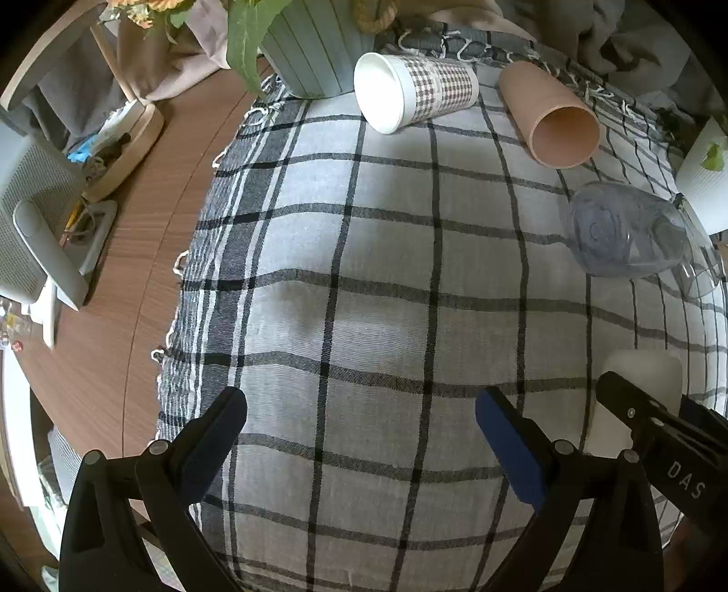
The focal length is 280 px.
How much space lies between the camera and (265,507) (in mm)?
144

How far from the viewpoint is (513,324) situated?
0.157m

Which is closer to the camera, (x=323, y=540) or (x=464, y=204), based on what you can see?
(x=323, y=540)

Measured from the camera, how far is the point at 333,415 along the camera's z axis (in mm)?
156

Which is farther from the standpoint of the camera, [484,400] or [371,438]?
[371,438]

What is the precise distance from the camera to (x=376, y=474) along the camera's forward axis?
14.5 cm

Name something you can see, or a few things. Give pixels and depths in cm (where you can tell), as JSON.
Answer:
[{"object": "tan cup", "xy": [551, 119]}, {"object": "checked paper cup", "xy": [414, 91], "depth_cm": 15.5}, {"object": "wooden table", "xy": [132, 283], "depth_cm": 20.4}]

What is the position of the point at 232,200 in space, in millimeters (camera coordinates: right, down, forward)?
(-106, -90, 203)

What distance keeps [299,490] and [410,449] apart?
7.5 cm

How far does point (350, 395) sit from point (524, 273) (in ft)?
0.452

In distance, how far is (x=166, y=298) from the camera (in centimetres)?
19.3

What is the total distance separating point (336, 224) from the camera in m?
0.185

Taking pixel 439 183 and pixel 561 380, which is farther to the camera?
pixel 439 183

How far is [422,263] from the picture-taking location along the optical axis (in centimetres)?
17.2

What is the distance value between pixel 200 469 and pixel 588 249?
0.261 m

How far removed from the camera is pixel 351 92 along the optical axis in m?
0.226

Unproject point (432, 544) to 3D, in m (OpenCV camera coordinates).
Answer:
(0.047, 0.152, 0.129)

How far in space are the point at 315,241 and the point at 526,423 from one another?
0.160 metres
